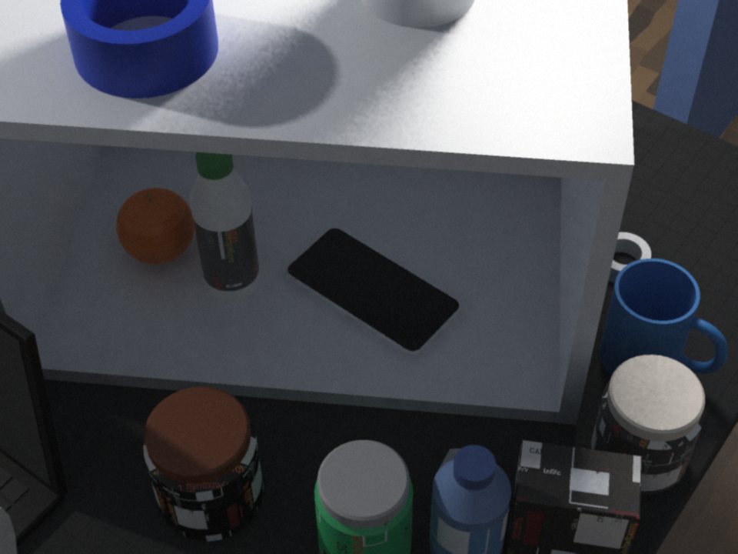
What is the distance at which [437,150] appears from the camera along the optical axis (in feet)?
2.649

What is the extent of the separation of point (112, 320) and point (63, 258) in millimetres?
88

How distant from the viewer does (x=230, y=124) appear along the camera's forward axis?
2.708 feet

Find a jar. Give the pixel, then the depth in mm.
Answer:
(652, 418), 929 mm

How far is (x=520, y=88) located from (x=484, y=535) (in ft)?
1.070

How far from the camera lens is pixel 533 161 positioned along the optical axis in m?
0.805

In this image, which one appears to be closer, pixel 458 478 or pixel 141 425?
pixel 458 478

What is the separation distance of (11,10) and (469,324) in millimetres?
464

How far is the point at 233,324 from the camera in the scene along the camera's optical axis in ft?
3.571

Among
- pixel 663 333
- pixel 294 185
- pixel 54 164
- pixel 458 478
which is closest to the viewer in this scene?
pixel 458 478

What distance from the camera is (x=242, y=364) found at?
106.1 cm

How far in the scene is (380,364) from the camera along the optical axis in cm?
105.9

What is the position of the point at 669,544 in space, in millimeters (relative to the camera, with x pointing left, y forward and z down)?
(-422, 1710, 374)

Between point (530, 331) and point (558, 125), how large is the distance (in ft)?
0.983

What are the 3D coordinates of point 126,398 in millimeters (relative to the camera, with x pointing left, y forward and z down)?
(210, 1058, 106)

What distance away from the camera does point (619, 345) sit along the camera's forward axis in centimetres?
103.3

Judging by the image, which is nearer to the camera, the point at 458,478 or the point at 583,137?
the point at 583,137

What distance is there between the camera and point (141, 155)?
1.226 meters
